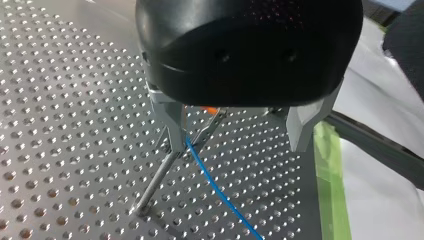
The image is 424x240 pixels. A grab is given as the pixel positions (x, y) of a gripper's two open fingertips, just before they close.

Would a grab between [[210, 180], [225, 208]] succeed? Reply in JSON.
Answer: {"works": false, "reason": "too_narrow"}

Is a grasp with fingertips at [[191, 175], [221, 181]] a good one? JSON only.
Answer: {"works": true}

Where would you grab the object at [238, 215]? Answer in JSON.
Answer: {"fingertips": [[213, 205], [228, 192]]}

